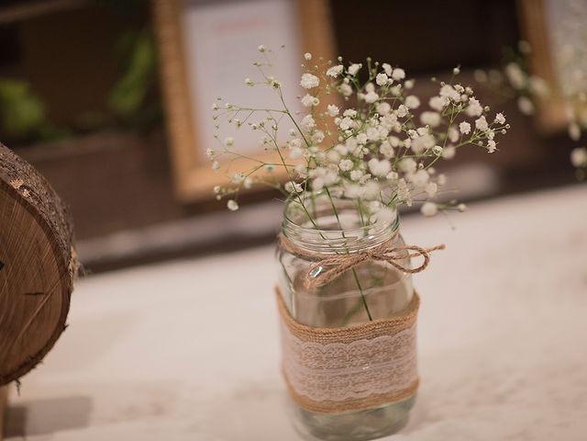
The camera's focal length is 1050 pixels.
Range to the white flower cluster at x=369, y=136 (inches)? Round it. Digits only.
24
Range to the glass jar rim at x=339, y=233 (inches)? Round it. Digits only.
25
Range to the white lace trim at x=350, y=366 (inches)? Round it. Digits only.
25
